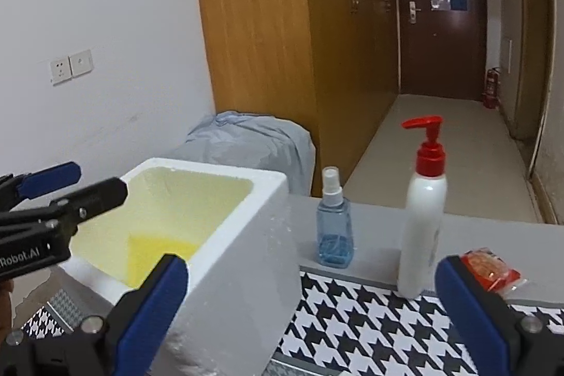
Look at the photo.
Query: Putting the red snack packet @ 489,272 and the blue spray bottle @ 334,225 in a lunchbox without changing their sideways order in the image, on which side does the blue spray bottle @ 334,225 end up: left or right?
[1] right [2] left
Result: [2]
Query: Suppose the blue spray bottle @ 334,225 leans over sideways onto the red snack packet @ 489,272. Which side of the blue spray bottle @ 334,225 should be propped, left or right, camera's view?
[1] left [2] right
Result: [2]
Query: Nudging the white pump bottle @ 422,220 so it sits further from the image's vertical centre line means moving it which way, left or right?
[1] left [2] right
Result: [2]
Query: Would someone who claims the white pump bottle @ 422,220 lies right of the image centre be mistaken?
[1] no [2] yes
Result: [1]
